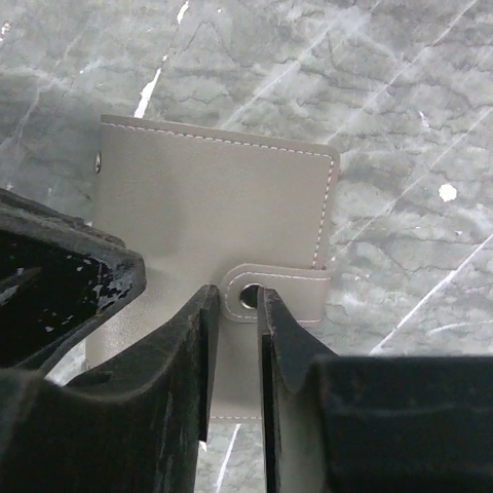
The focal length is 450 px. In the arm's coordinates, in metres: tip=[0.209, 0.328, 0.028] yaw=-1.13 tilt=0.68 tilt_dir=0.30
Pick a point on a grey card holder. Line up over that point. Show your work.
Grey card holder: pixel (213, 200)
Where the gripper would land: (233, 280)
Error right in the picture ≈ -0.007 m
Error up in the picture ≈ 0.031 m
Picture right, in the arm's axes = (cos(yaw), sin(yaw)) = (cos(-1.13), sin(-1.13)) = (0.427, -0.904)
Picture up, in the arm's axes = (-sin(yaw), cos(yaw)) = (0.904, 0.427)
Move = error right * picture right + error up * picture up = -0.007 * (0.427, -0.904) + 0.031 * (0.904, 0.427) = (0.025, 0.020) m
New position = tip + move = (0.209, 0.328) + (0.025, 0.020) = (0.234, 0.348) m
Distance to move = sqrt(0.025^2 + 0.020^2) = 0.032 m
Lined up to begin with (within 0.02 m)? 0.032 >= 0.02, so no
